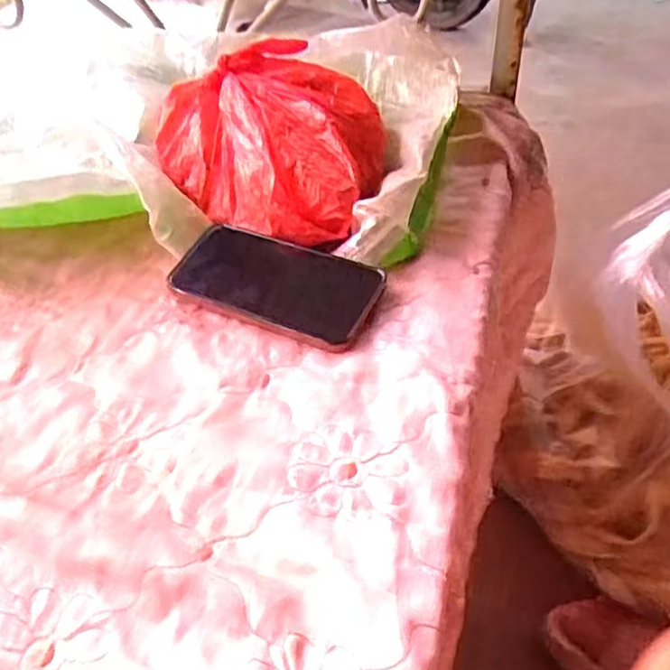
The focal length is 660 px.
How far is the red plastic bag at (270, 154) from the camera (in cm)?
59.9
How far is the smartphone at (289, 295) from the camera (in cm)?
50.7
